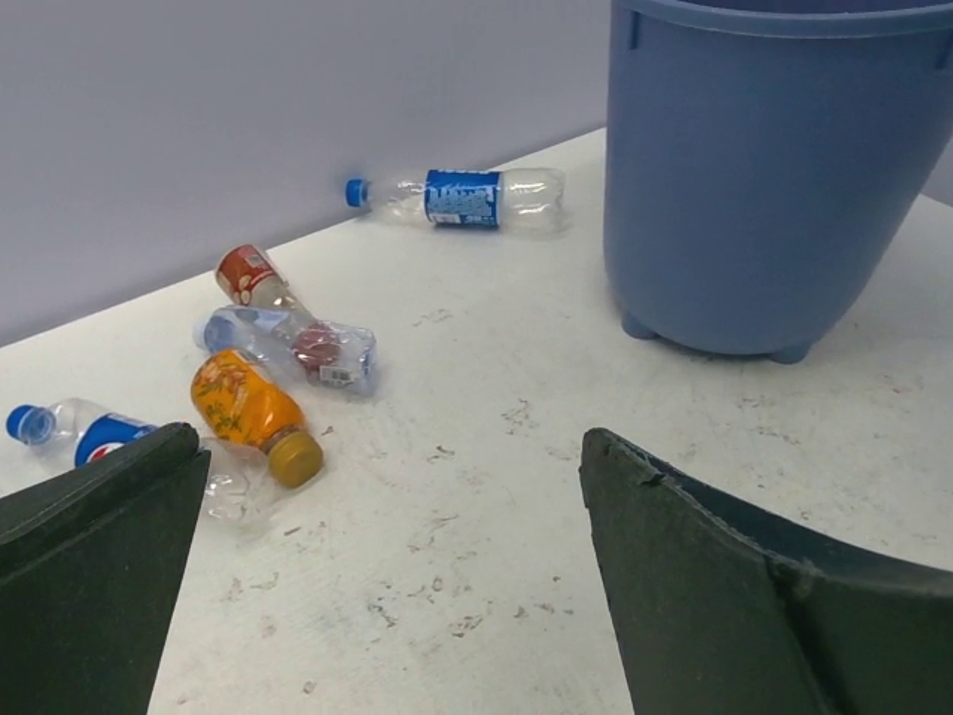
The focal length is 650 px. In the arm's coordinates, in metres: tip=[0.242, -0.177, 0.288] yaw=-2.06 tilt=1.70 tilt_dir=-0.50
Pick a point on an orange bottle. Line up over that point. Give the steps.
Orange bottle: pixel (249, 410)
Going straight down, the gripper lands: below the image
Offset right in the image ≈ -0.140 m
Offset up in the image ≈ 0.228 m
Image right, in the arm's axes = (cos(yaw), sin(yaw)) = (cos(-2.06), sin(-2.06)) = (-0.470, -0.883)
Image up, in the arm's axes = (-sin(yaw), cos(yaw)) = (0.883, -0.470)
Move = offset right * image right + offset up * image up = -0.140 * (-0.470, -0.883) + 0.228 * (0.883, -0.470) = (0.267, 0.016) m
Target = tip + move = (0.242, -0.177) + (0.267, 0.016) = (0.509, -0.161) m
Distance to move = sqrt(0.267^2 + 0.016^2) = 0.267 m
Already lined up (within 0.02 m)? 0.267 >= 0.02, so no
